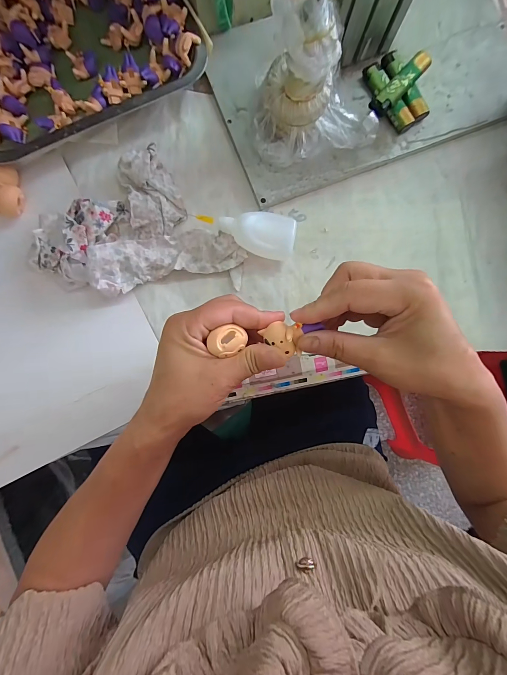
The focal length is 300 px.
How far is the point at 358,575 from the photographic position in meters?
0.211

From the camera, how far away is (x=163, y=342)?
22.3cm

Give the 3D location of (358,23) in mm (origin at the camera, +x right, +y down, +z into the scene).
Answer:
(105, -314, 299)

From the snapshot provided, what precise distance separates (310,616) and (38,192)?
42.1 centimetres

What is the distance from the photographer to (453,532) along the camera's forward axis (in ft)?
0.769

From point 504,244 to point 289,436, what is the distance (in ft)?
1.196

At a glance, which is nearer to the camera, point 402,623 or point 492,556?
point 402,623

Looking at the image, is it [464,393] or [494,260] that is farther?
[494,260]

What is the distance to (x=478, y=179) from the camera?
34.4cm

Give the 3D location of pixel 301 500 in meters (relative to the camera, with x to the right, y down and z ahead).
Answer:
(0.051, 0.173, 0.317)

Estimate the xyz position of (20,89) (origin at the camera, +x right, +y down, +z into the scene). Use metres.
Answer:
(-0.236, -0.251, 0.302)

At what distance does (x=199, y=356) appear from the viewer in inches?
8.57

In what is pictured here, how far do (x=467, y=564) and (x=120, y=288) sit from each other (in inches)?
14.63

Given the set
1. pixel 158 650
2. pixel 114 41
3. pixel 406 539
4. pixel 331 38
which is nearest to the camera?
pixel 158 650

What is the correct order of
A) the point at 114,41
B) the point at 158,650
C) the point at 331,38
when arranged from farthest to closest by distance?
the point at 114,41 > the point at 331,38 > the point at 158,650

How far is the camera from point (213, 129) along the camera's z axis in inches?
13.29

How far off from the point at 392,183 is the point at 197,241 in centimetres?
23.5

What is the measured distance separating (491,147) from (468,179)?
0.162ft

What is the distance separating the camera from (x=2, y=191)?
0.984 feet

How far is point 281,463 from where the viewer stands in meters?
0.366

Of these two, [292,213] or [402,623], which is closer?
[402,623]

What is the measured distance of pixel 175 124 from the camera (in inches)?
13.24

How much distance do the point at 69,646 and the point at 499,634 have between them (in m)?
0.259
